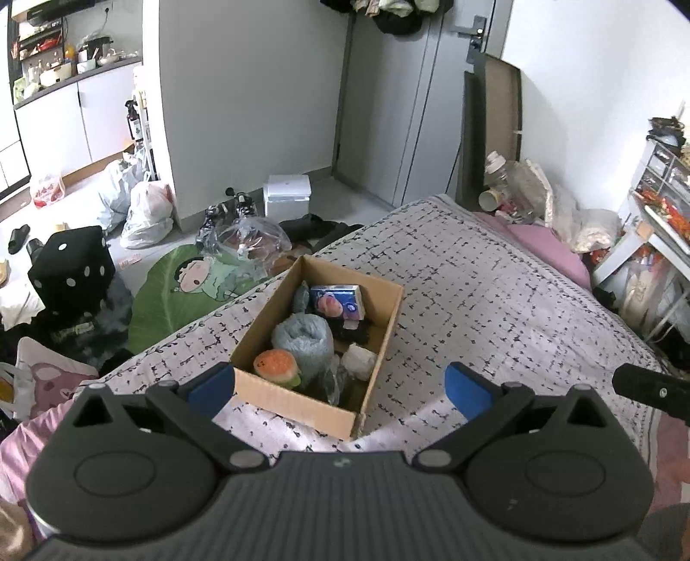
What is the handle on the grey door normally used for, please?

Opening and closing the door.

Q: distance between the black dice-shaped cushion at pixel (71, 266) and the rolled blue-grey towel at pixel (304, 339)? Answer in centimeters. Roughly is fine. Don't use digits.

ninety-seven centimetres

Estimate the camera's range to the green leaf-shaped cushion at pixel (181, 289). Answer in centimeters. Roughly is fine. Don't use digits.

one hundred eight centimetres

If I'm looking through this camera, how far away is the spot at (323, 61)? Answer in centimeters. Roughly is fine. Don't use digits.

one hundred twenty-five centimetres

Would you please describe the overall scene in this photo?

The photo shows a cluttered room with a bed covered by a black-and-white patterned sheet, and an open cardboard box of assorted items resting on it. Bags, cushions and other belongings are scattered over the floor, with a grey door behind the bed and a kitchen counter at the upper left. Parts of a black gripper are visible along the bottom.

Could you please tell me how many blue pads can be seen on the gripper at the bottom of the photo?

Two blue pads can be seen on the gripper.

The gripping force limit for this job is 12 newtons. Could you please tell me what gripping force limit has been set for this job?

The gripping force limit is 12 newtons.

